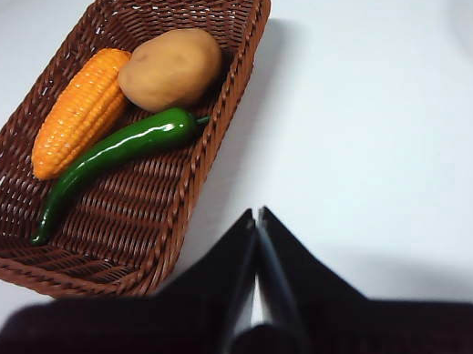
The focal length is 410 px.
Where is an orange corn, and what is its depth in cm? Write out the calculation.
Location: (89, 105)
Edges: (35, 176), (129, 54)
Apparent size = sqrt((129 - 35)^2 + (176 - 54)^2) = 154 px
True size ≈ 13.0 cm
Distance from the camera = focal length * true size / apparent size = 410 * 13.0 / 154 = 34.6 cm
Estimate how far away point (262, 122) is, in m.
0.366
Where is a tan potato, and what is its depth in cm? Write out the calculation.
Location: (170, 70)
Edges: (141, 107), (201, 30)
Apparent size = sqrt((201 - 141)^2 + (107 - 30)^2) = 98 px
True size ≈ 8.3 cm
Distance from the camera = focal length * true size / apparent size = 410 * 8.3 / 98 = 34.7 cm
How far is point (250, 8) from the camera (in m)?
0.373
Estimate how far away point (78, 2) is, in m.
0.547
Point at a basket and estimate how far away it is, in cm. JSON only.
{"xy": [116, 245], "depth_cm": 31.2}
